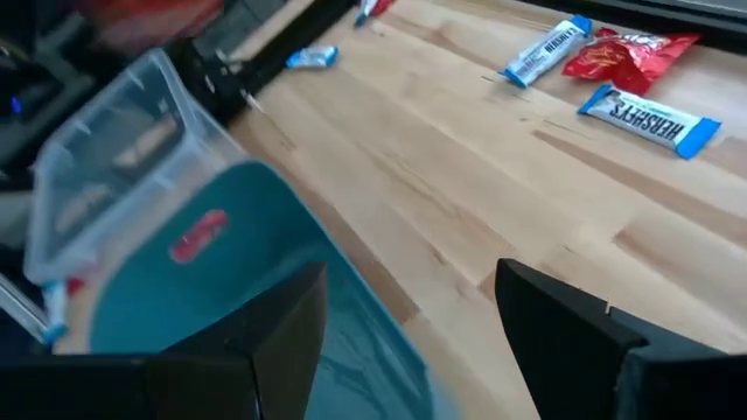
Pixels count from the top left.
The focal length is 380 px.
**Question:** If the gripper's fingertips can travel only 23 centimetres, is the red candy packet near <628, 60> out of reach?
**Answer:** Yep.

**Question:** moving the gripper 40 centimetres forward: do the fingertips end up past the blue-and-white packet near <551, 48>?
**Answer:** Yep.

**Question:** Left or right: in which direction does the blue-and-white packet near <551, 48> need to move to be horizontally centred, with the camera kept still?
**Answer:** Left.

